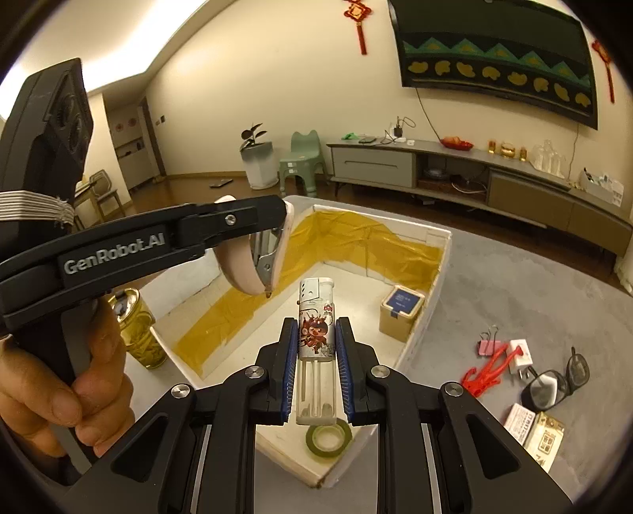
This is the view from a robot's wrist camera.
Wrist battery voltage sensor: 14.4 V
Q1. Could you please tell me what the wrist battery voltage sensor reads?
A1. 14.4 V

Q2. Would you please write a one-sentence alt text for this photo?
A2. A black gripper holds a decorated lighter above an open white box on a grey table in a living room.

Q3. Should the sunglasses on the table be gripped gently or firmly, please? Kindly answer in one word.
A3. Gently

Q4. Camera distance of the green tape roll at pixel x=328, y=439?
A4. About 20.5 cm

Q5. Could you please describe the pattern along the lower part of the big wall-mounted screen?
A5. Green zigzags above yellow shapes

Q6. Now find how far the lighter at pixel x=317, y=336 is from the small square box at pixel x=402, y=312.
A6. About 19.4 cm

